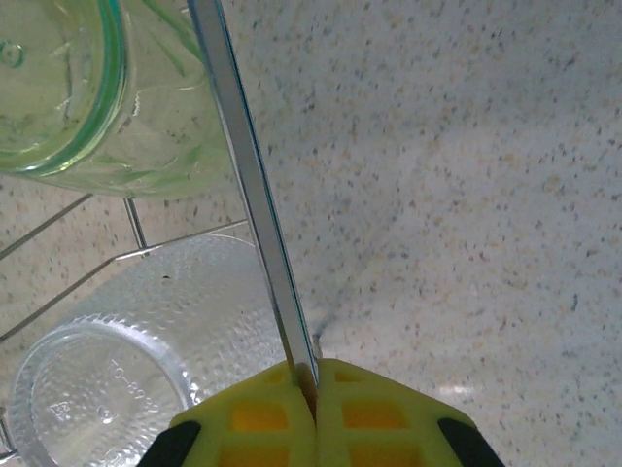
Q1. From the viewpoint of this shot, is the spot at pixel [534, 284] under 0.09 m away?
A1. no

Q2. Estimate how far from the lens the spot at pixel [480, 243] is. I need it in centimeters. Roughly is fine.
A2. 18 cm.

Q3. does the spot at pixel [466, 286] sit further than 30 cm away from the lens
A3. no

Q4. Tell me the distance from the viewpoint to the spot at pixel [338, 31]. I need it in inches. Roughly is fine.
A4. The camera is 7 in from the spot at pixel [338, 31].

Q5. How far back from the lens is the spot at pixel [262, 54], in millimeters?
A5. About 176 mm from the camera.

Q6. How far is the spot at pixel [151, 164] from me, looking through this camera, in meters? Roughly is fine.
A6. The camera is 0.19 m from the spot at pixel [151, 164].

